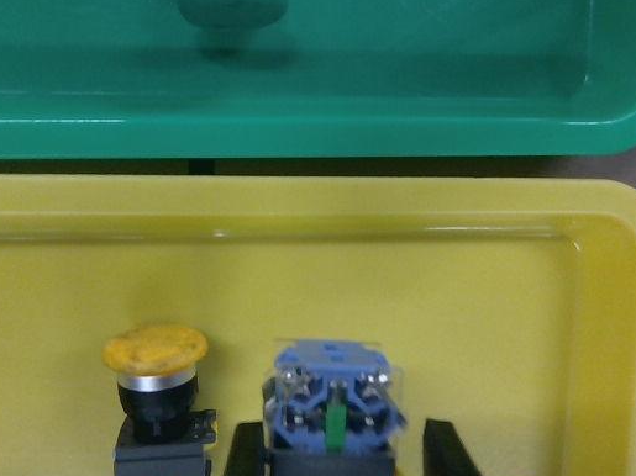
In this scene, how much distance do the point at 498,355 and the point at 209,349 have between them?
0.129 meters

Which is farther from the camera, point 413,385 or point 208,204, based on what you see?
point 413,385

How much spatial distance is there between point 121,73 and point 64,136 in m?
0.040

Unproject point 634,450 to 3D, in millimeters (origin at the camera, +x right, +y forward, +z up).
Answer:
(135, 244, -91)

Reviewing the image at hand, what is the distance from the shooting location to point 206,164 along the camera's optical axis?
22.1cm

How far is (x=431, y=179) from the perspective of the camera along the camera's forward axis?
214 mm

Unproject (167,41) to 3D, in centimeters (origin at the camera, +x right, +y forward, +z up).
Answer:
(-5.8, 21.8, 7.5)

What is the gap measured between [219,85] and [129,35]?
3.8 centimetres

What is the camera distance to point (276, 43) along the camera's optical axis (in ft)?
0.739

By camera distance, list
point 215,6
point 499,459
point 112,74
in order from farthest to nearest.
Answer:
point 499,459 → point 112,74 → point 215,6

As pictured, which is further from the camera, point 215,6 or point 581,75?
point 581,75

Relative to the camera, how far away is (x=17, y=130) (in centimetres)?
18.8

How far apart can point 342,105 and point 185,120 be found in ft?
0.215

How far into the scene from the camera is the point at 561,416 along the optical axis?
0.269 m

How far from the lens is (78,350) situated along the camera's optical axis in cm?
22.7

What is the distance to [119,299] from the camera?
0.227m

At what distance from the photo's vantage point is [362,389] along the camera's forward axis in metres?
0.148

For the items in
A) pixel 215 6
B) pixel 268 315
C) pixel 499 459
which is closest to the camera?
pixel 215 6

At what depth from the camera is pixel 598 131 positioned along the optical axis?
0.727 feet

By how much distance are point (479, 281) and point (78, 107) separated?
178 millimetres

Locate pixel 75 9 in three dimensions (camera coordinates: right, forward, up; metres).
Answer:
(-0.090, 0.212, 0.085)

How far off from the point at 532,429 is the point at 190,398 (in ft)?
0.527
